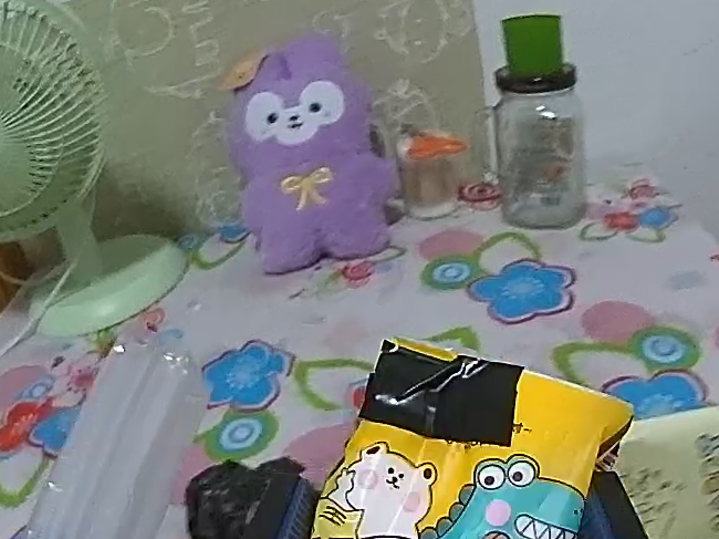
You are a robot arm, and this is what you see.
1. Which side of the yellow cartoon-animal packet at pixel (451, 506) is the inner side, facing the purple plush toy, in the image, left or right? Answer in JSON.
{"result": "left"}
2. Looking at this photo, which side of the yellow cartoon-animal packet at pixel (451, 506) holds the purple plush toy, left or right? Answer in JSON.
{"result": "left"}
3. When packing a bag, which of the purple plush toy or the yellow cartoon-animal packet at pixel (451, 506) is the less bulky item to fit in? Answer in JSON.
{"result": "the yellow cartoon-animal packet"}
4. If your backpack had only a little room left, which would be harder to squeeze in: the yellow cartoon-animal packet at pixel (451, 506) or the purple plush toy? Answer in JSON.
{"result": "the purple plush toy"}
